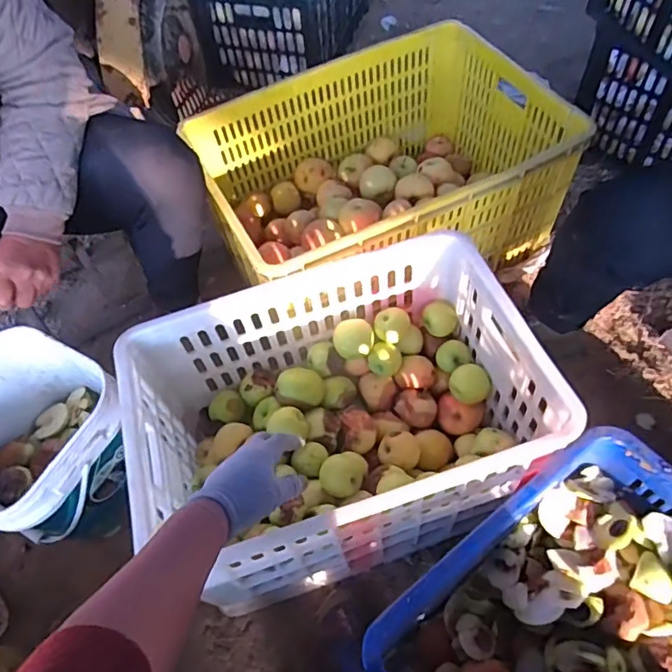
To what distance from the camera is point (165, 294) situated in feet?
3.302

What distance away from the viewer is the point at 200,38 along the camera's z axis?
1.423 meters

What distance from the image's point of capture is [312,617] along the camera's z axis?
0.780 meters

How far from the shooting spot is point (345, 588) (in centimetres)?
82.1

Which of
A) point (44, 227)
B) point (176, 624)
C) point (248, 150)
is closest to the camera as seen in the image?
point (176, 624)

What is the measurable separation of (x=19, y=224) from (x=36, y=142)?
107 millimetres

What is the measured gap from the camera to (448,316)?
89.8cm

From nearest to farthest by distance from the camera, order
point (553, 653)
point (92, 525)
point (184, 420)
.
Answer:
1. point (553, 653)
2. point (92, 525)
3. point (184, 420)

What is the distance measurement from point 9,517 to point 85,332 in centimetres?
57.0

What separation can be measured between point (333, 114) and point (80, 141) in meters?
0.537

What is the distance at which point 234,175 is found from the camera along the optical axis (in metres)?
1.112

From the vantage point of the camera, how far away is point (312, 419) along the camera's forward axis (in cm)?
83.1

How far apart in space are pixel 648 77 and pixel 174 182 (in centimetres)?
96.4

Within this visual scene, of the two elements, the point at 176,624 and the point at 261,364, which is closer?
the point at 176,624

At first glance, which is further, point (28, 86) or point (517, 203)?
point (517, 203)

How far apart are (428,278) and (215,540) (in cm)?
53.6

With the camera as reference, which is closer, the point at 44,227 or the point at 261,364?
the point at 44,227

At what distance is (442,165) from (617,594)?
836 mm

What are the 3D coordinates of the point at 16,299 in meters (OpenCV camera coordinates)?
(-0.416, -0.047, 0.703)

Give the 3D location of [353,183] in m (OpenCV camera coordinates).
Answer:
(0.037, -0.324, 1.149)

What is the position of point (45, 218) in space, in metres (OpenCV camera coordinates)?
(-0.390, -0.158, 0.725)

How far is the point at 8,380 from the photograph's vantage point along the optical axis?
84.7 centimetres

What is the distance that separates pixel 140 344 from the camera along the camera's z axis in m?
0.772
